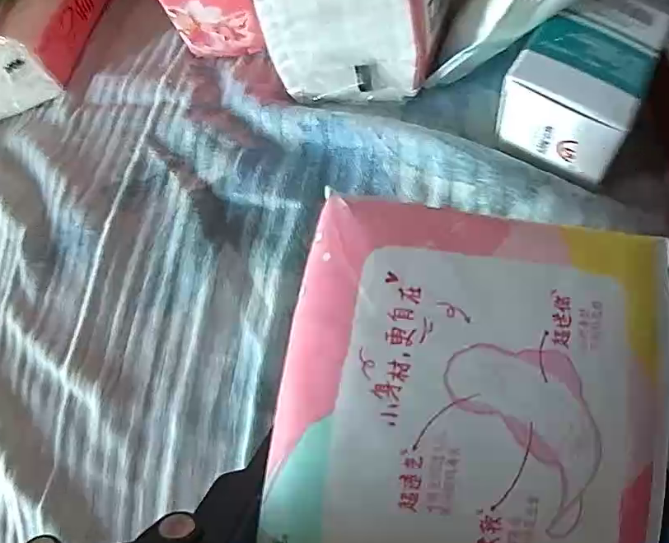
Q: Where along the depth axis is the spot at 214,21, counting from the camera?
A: approximately 0.185 meters
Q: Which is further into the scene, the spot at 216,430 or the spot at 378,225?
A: the spot at 216,430
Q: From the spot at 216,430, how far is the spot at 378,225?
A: approximately 0.103 meters
